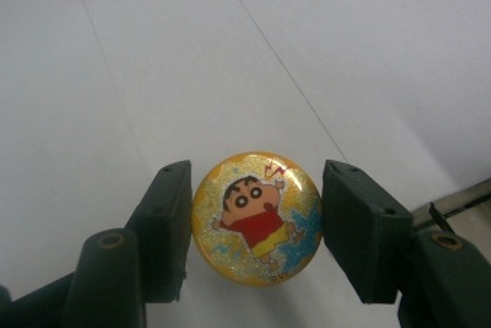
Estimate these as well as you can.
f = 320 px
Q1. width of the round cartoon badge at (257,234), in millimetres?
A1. 36 millimetres

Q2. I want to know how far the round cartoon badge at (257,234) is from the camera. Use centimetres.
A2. 8.4 centimetres

